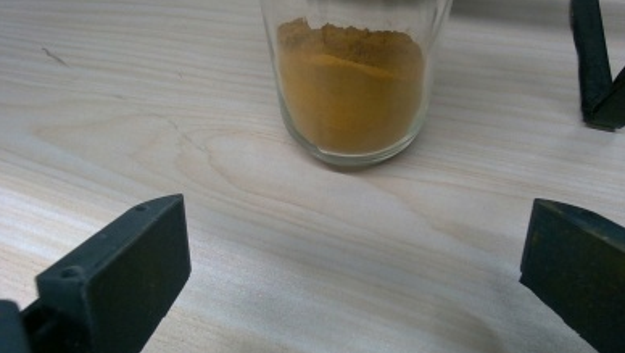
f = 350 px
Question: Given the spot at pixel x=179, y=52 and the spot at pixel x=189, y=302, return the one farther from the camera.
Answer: The spot at pixel x=179, y=52.

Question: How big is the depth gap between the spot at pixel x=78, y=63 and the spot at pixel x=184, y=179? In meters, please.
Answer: 0.052 metres.

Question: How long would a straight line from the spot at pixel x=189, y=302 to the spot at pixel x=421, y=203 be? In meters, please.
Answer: 0.076 metres.

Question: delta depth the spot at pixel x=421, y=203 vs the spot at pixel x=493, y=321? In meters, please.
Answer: 0.024 metres.

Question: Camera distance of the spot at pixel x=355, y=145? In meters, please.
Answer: 0.116 metres.

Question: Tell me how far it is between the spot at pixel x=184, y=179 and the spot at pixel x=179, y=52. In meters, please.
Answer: 0.086 metres.

